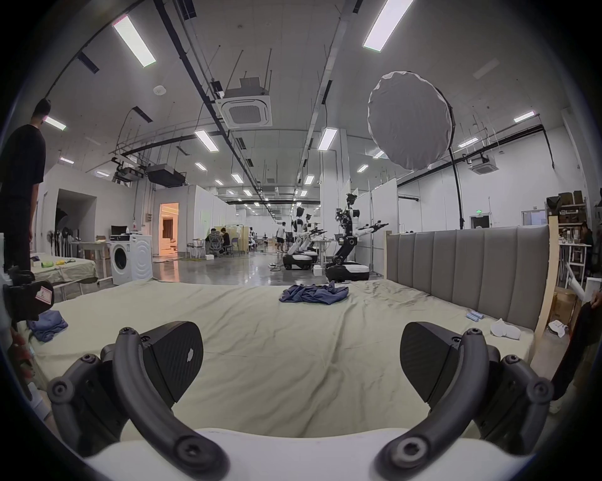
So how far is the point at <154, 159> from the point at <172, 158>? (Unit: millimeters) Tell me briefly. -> The point at <154, 159> and the point at <172, 158> are 931 mm apart.
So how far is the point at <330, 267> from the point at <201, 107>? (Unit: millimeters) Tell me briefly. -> The point at <330, 267> and the point at <201, 107> are 6324 mm apart.
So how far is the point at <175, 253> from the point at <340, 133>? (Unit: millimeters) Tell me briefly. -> The point at <175, 253> and the point at <340, 133> are 8890 mm apart.
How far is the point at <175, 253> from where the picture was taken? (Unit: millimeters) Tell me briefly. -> The distance between the lens and the point at <175, 253> is 6782 mm.
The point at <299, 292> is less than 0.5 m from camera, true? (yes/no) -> no
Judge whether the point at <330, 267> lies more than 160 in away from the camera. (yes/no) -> no
